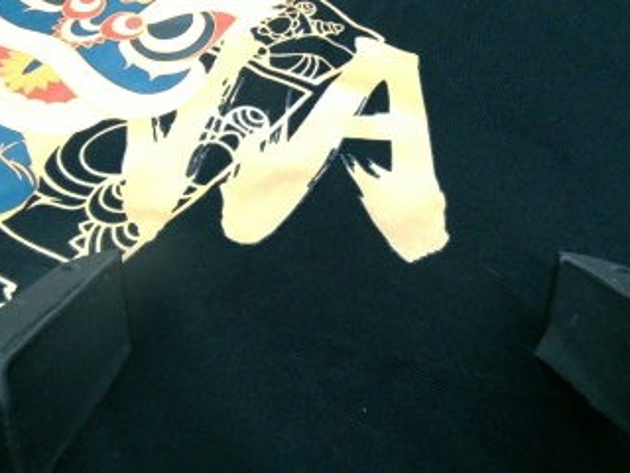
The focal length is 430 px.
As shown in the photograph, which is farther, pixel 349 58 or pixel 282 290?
pixel 349 58

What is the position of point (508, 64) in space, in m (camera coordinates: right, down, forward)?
(0.059, -0.053, 0.133)

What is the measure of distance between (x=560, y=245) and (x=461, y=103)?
48mm

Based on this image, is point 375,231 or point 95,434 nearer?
point 95,434

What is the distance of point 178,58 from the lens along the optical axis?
5.18 inches

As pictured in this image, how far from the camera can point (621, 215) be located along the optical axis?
0.110 m

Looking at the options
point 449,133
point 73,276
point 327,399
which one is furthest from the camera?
point 449,133

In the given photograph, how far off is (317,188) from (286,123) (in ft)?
0.077

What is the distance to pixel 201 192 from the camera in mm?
109

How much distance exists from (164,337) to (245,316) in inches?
0.71

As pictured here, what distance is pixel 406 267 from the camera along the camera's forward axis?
0.102 metres

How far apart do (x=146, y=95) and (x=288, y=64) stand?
4.4cm

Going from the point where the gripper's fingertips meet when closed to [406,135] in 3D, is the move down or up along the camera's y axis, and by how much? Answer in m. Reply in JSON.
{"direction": "up", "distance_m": 0.034}

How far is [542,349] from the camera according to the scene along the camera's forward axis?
0.302ft

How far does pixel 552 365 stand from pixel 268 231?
6.7cm

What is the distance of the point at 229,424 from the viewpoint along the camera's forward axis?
0.278 feet

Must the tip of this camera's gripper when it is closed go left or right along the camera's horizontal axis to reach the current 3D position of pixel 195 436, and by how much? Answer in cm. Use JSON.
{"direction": "left", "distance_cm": 2.7}

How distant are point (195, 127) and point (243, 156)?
0.69 inches

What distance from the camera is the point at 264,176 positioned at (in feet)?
0.367

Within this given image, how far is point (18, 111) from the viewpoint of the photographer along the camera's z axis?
12.0cm

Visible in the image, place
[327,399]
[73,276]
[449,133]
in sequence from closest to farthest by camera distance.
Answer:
[73,276] < [327,399] < [449,133]

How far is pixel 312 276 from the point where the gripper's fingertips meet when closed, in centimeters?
1.4

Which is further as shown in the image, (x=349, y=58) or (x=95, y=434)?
(x=349, y=58)

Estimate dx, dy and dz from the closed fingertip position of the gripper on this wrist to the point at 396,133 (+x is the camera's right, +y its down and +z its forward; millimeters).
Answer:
(19, -35, 7)

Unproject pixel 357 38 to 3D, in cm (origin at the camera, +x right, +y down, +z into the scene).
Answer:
(1.3, -6.3, 13.7)

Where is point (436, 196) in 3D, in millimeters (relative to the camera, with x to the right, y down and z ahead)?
(31, -10, 111)

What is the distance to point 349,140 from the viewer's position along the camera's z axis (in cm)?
11.8
